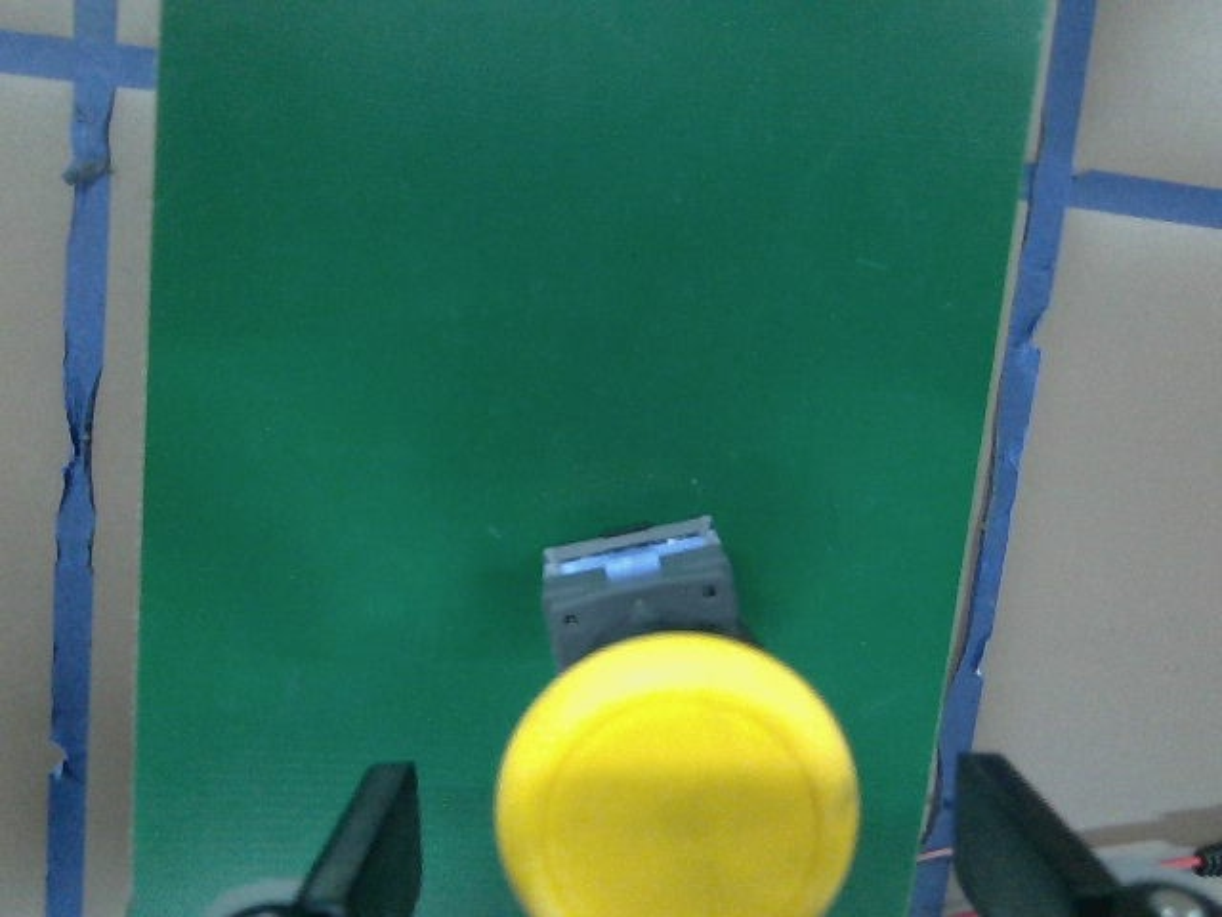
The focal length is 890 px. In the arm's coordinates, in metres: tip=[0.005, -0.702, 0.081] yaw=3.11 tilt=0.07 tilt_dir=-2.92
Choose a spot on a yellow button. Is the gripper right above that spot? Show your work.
Yellow button: pixel (680, 778)
Going straight down, the gripper lands at: (680, 778)
Error right in the picture ≈ -0.005 m
Error up in the picture ≈ 0.018 m
Picture right, in the arm's axes = (cos(yaw), sin(yaw)) = (cos(3.11), sin(3.11)) = (-1.000, 0.032)
Picture up, in the arm's axes = (-sin(yaw), cos(yaw)) = (-0.032, -1.000)
Move = error right × picture right + error up × picture up = -0.005 × (-1.000, 0.032) + 0.018 × (-0.032, -1.000) = (0.004, -0.018) m
Goal = tip + move = (0.005, -0.702) + (0.004, -0.018) = (0.009, -0.720) m
Length of the move = √(0.004² + (-0.018)²) = 0.018 m
Lined up (within 0.02 m)? 0.018 < 0.02, so yes
